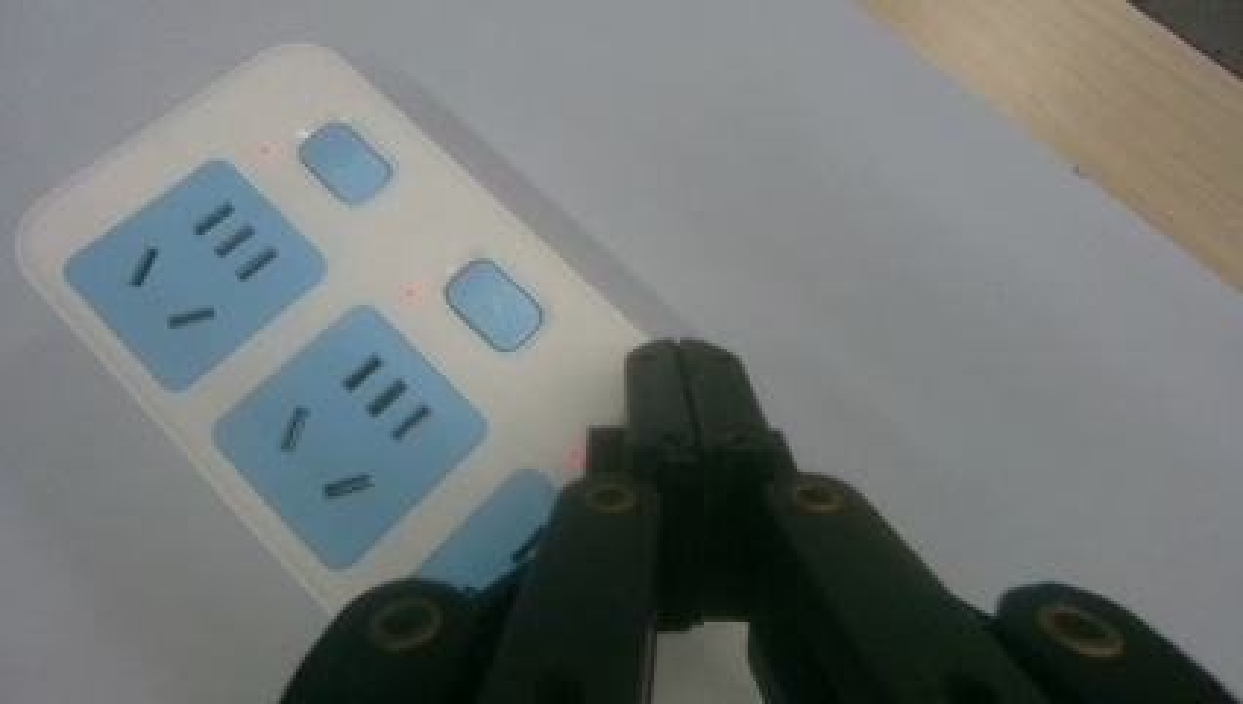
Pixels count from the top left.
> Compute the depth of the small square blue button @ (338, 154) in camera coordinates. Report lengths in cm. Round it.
approx. 12 cm
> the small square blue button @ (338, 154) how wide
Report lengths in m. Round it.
approx. 0.01 m
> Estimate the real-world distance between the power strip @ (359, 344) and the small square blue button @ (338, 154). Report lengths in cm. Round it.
approx. 4 cm
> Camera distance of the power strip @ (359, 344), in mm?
approx. 113 mm
